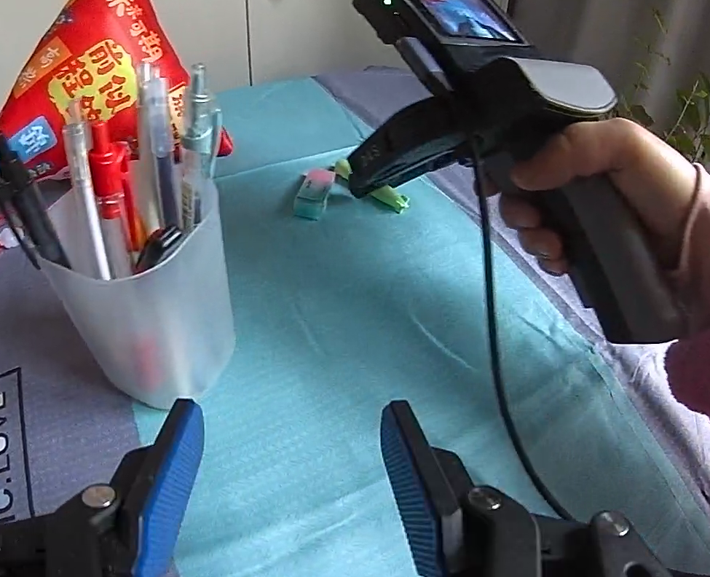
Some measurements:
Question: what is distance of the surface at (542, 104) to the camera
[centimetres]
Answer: Somewhere near 14.1 centimetres.

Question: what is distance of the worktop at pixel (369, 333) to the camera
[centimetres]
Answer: Somewhere near 24.1 centimetres.

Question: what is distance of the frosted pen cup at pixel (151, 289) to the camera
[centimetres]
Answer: Somewhere near 13.8 centimetres.

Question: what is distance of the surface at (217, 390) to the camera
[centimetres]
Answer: Somewhere near 20.7 centimetres.

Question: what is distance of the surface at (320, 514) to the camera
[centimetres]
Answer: Somewhere near 17.1 centimetres.

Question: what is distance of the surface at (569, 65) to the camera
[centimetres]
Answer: Somewhere near 15.6 centimetres.

